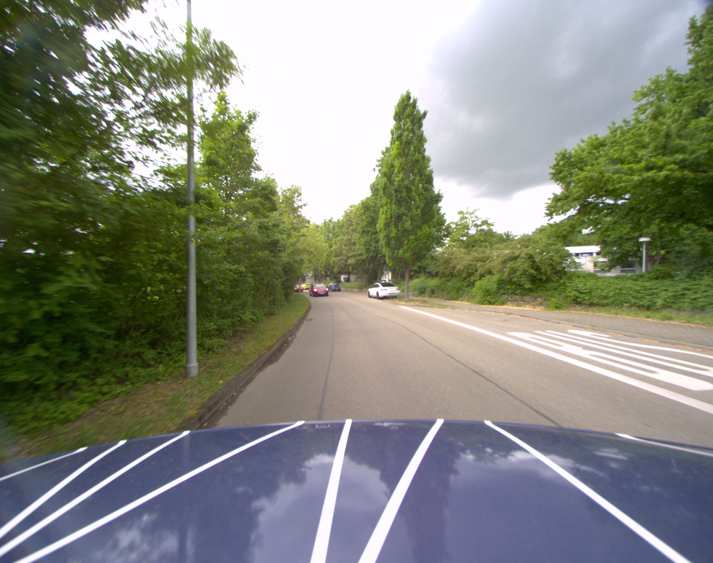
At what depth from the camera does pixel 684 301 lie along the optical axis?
887 cm

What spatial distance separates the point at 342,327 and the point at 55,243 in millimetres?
8515

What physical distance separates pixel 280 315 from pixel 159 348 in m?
8.80

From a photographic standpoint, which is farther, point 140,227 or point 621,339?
point 621,339

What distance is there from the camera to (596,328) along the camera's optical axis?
26.3 feet

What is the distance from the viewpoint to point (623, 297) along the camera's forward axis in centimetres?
1036

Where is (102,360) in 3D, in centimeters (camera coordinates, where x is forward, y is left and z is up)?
(325, 316, -98)

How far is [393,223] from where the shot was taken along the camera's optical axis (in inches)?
685

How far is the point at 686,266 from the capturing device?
9.53 m

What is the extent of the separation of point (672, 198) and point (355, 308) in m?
13.9

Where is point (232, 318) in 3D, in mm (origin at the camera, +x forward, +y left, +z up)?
(7035, 3293, -980)

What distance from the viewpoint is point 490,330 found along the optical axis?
866 cm

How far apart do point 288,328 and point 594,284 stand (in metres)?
12.3

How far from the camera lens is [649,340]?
660 centimetres

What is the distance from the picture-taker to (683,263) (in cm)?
939

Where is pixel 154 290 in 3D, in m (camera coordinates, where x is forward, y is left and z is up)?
(3.61, 2.76, -0.12)

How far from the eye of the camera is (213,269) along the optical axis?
6.21 m

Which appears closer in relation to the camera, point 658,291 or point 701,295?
point 701,295

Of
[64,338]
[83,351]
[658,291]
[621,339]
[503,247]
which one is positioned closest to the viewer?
[64,338]

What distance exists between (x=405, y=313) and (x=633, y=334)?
8.31 m

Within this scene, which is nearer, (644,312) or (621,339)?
(621,339)

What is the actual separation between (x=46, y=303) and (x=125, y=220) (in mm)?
1027

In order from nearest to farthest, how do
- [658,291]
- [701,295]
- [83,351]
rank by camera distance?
[83,351]
[701,295]
[658,291]
